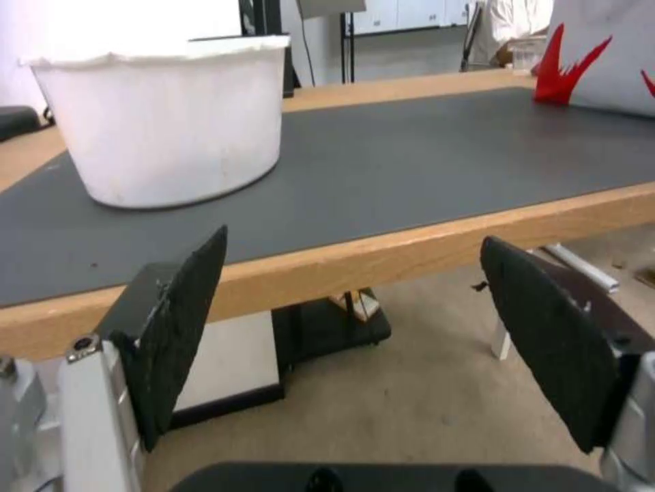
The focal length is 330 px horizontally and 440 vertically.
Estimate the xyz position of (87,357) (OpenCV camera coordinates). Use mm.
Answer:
(-54, 19, 74)

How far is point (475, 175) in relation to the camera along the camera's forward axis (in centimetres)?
33.2

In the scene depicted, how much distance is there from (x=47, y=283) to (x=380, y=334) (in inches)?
45.32

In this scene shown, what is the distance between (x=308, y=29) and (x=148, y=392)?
3.085m

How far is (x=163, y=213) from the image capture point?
0.955 ft

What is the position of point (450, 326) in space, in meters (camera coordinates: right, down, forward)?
(0.506, 0.243, 1.354)

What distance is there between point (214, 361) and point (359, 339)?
528 mm

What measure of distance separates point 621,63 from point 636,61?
0.061 feet

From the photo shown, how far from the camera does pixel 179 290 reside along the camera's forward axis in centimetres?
9.7

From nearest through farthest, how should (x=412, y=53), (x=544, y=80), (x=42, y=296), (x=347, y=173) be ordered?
(x=42, y=296), (x=347, y=173), (x=544, y=80), (x=412, y=53)

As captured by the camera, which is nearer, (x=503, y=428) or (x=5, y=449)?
(x=5, y=449)

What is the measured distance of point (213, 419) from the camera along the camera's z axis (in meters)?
1.097

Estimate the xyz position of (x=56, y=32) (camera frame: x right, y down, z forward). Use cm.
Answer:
(-56.3, -33.5, 67.9)

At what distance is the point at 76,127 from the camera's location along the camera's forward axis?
26.6 cm

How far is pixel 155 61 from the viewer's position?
0.231m

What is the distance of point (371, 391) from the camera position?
44.89 inches

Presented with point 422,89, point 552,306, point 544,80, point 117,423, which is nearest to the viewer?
point 117,423

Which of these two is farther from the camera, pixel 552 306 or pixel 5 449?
pixel 552 306

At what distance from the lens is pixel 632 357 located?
0.071 meters

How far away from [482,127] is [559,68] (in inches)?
6.94

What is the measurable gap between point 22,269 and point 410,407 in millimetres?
1060

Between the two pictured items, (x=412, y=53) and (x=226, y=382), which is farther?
(x=412, y=53)

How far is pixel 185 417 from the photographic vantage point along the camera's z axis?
1.075 metres
